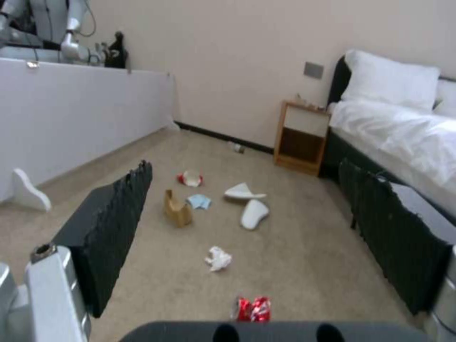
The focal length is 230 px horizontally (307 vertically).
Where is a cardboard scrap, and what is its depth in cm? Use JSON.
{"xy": [176, 210], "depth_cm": 110.1}
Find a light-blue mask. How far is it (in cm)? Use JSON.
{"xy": [199, 202], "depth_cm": 123.9}
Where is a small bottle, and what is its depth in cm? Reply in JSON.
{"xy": [237, 147], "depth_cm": 221.1}
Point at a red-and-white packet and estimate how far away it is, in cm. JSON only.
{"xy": [190, 179], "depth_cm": 141.0}
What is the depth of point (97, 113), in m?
1.328
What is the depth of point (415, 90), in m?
1.870
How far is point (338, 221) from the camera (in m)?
1.424
